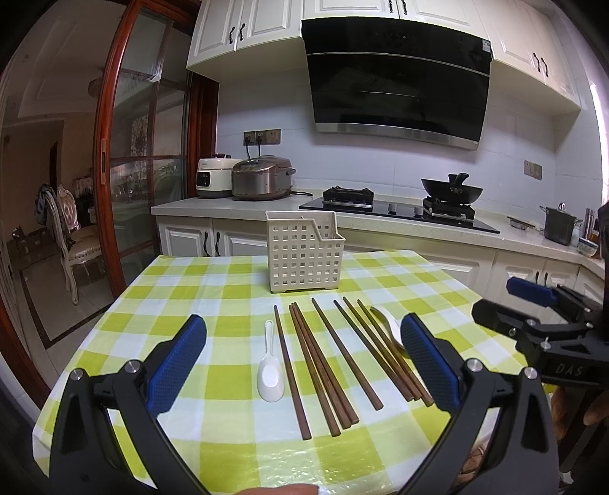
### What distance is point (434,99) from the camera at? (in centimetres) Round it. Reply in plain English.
In camera coordinates, point (434,99) has a depth of 83cm.

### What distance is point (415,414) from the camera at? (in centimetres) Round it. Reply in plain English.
In camera coordinates, point (415,414) has a depth of 19cm.

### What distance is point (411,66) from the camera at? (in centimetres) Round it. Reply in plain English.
In camera coordinates, point (411,66) has a depth of 74cm.

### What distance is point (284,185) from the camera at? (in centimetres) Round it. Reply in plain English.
In camera coordinates, point (284,185) has a depth of 114cm.

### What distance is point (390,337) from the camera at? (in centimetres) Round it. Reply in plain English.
In camera coordinates, point (390,337) has a depth of 33cm.

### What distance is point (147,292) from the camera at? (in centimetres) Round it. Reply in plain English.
In camera coordinates, point (147,292) has a depth of 42cm.

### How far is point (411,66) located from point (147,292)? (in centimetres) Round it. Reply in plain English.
The distance from point (411,66) to point (147,292) is 130cm.

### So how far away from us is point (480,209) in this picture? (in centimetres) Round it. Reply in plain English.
Point (480,209) appears at a camera distance of 109cm.

